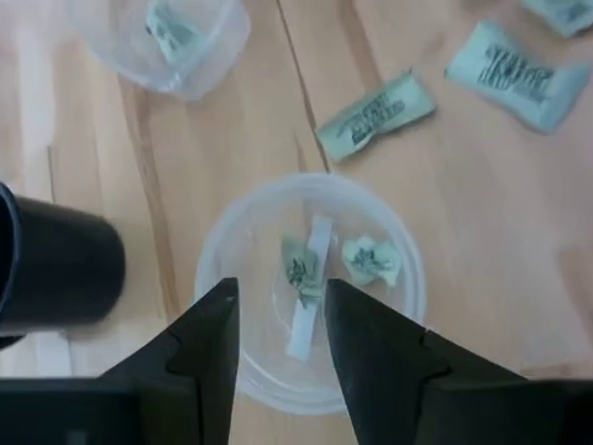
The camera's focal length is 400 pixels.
**Question:** With respect to the gripper's fingertips, which is farther: the green-and-white Stevia packet at pixel column 173, row 31 or the black cup?
**Answer:** The green-and-white Stevia packet

**Question:** For horizontal centring in the photo, must the stray packet at pixel column 533, row 88 travel left or right?
**Answer:** Left

**Question:** Using the stray packet at pixel column 533, row 88 as the baseline, is the green-and-white Stevia packet at pixel column 173, row 31 farther from the camera or closer to it?
**Answer:** Farther

**Question:** For the black cup to reach the stray packet at pixel column 533, row 88, which vertical direction in the image does it need to move?
**Answer:** Up

